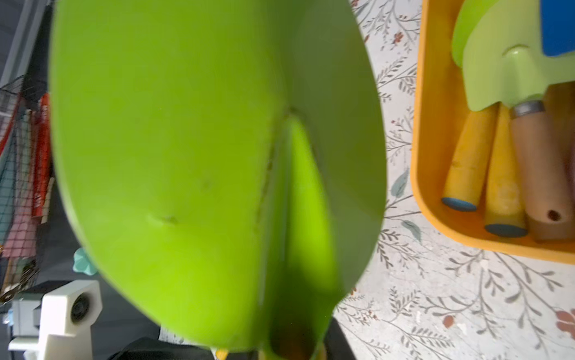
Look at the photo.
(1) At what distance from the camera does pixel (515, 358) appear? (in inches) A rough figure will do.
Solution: around 8 in
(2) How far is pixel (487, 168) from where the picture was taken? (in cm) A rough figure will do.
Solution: around 21 cm
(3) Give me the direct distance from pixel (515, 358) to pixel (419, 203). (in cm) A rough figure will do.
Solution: around 13 cm
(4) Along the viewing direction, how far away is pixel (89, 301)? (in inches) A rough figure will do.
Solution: around 9 in
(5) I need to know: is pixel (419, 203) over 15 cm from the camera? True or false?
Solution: true
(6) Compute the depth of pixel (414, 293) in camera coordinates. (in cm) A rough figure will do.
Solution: around 26 cm
